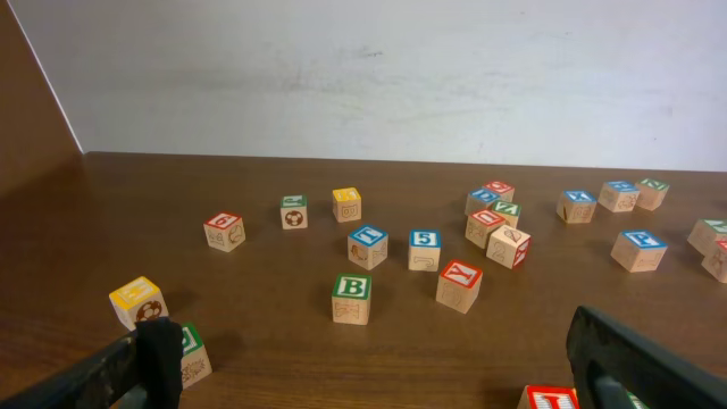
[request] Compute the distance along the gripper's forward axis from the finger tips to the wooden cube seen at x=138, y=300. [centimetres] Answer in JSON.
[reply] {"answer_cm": 16.4}
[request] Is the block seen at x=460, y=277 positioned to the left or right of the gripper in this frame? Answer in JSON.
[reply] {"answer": "right"}
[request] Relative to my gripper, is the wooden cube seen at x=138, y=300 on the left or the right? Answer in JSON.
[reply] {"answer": "left"}
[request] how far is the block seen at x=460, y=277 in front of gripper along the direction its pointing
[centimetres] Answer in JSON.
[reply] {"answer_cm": 19.4}
